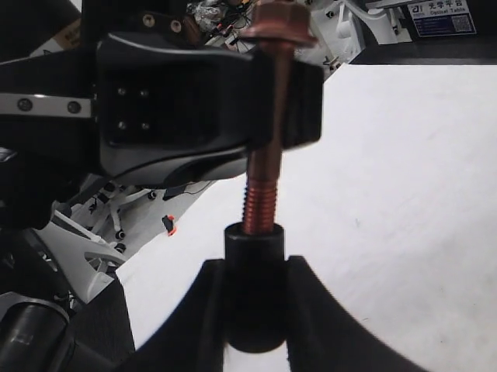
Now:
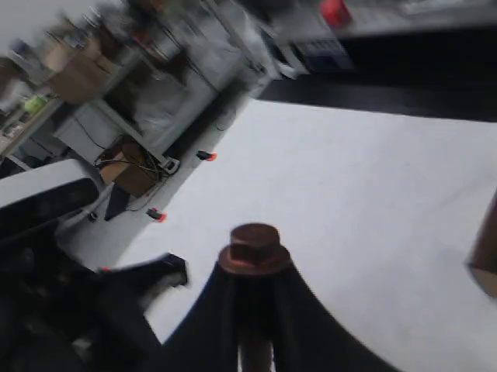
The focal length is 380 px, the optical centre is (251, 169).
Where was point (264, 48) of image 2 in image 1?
[350, 33]
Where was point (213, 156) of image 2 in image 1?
hidden
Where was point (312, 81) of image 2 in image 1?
[419, 44]
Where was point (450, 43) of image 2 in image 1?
out of view
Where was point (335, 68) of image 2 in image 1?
[447, 32]
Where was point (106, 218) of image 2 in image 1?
[164, 198]
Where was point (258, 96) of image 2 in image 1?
[350, 62]
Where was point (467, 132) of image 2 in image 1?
out of view
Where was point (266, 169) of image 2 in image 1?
[360, 127]
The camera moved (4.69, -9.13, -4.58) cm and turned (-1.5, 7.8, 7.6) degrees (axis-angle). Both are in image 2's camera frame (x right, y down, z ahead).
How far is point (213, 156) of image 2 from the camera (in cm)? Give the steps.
In image 1: hidden, so can't triangulate
Depth ≈ 73.9 cm
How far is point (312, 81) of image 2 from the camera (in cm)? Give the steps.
In image 1: (419, 44)
Lens distortion: small
Corrected for the turn = (419, 44) rotated by (1.5, -7.8, -7.6) degrees = (344, 22)
Parallax in y = 22 - 81 = -59 px
Pixels from centre = 22 - 169 = -147 px
Depth = (focal length * move down - pixels from centre * move ahead) / parallax = (380 * (-9.13) - (-147) * (-4.58)) / (-59) = (-3469.4 - 673.26) / (-59) = -4142.66 / (-59) = 70.2 cm
